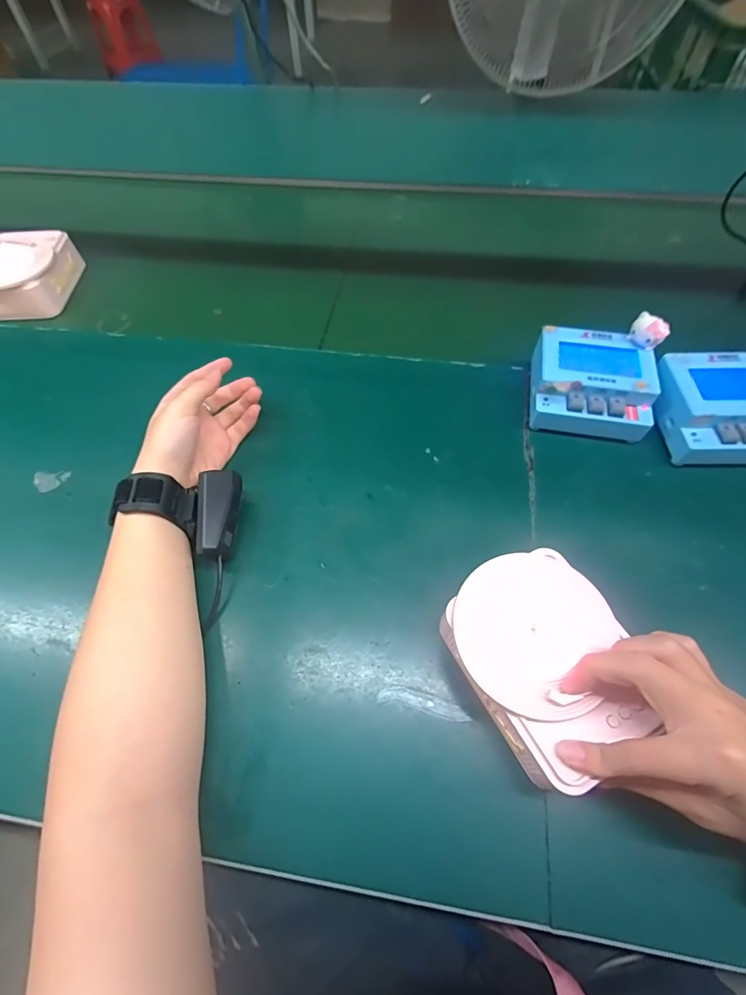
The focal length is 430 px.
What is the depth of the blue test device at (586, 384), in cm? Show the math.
Endpoints: (529, 388), (660, 388)
Actual span ≈ 12.5 cm
Apparent span = 660 − 529 = 131 px
Distance = focal length × actual span ÷ apparent span = 430 × 12.5 ÷ 131 = 41.0 cm
